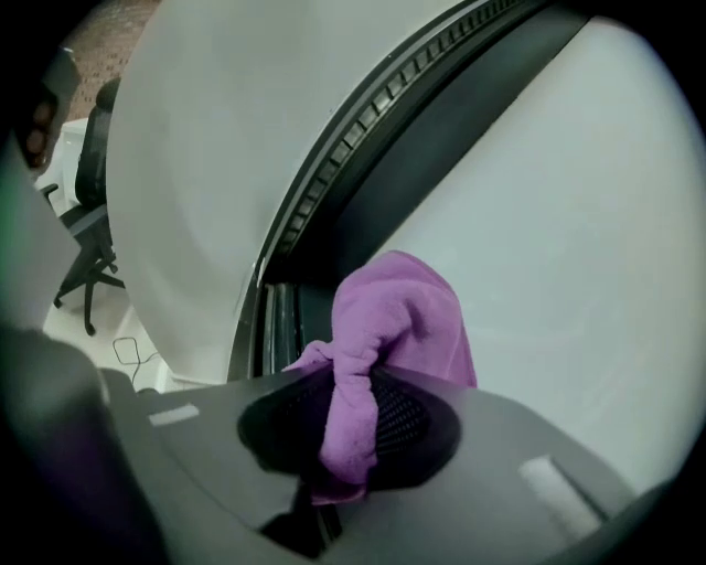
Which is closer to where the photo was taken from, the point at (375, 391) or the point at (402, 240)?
the point at (375, 391)
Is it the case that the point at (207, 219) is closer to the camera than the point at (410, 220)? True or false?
false
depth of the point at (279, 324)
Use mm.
132 mm
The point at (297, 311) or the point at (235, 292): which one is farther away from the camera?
the point at (235, 292)
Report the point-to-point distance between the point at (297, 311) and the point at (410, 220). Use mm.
133 mm
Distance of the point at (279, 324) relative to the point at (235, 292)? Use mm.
192 mm
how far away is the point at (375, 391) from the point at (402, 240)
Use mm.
122 mm
